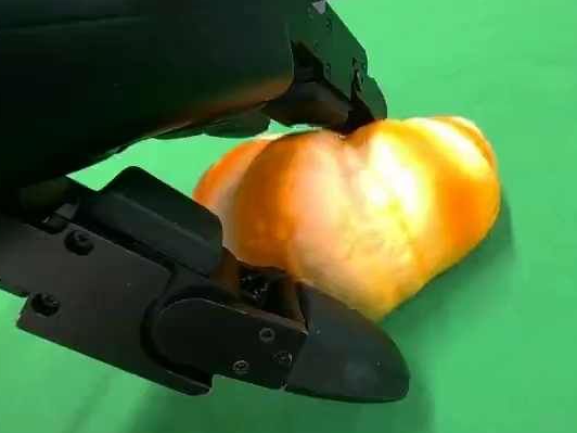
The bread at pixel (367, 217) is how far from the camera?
11.7 cm
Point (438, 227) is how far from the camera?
12.2 cm
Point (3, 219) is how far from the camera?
7.4 cm
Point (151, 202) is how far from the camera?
8.6 cm
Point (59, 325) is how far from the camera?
8.0 cm
